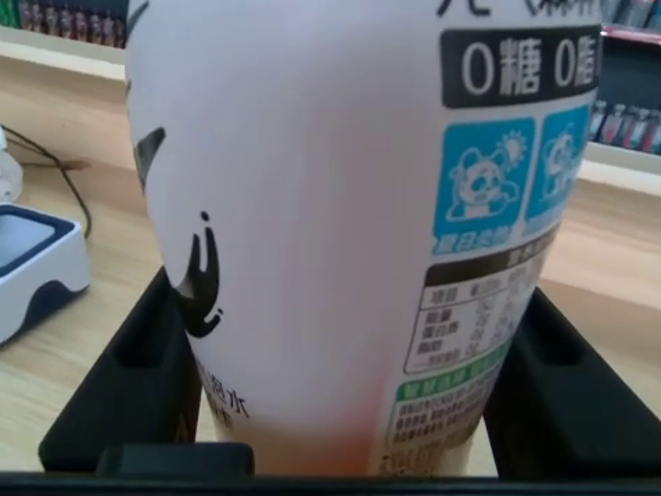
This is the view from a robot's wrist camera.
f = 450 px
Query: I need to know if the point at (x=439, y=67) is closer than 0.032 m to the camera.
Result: nope
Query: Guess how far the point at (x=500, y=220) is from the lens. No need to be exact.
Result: approximately 0.06 m
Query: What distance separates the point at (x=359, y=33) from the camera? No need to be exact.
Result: approximately 0.05 m
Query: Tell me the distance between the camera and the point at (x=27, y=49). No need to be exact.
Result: approximately 0.55 m
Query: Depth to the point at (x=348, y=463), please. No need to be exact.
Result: approximately 0.08 m
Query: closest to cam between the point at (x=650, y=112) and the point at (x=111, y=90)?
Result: the point at (x=111, y=90)
